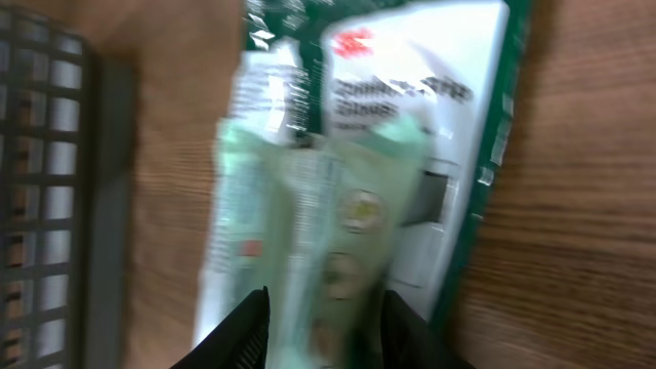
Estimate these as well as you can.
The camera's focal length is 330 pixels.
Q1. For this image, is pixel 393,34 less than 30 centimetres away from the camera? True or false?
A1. True

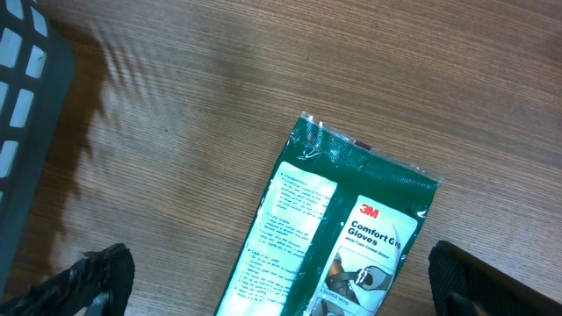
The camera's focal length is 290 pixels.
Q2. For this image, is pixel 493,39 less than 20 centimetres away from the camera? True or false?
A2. False

